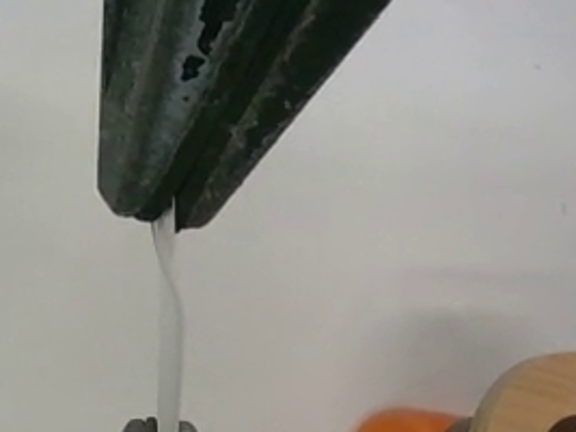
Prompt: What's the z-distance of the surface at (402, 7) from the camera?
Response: around 61.5cm

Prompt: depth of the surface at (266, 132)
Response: around 8.7cm

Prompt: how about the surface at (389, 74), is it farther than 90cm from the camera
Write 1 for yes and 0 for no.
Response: 0

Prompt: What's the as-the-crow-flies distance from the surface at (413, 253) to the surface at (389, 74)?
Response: around 12.2cm

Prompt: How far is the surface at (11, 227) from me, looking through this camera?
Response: around 43.6cm

